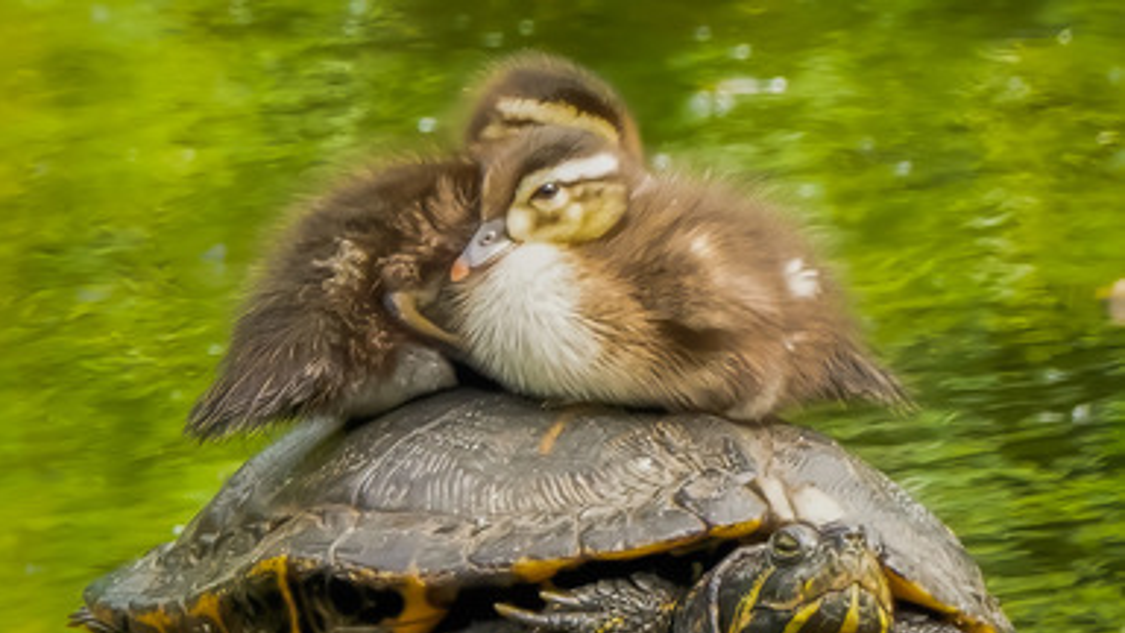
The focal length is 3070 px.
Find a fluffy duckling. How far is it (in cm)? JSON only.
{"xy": [645, 291], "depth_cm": 67.7}
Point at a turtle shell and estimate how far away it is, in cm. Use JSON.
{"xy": [470, 549], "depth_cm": 66.0}
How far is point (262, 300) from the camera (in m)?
0.716
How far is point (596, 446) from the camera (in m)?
0.685
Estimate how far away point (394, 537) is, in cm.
66.9
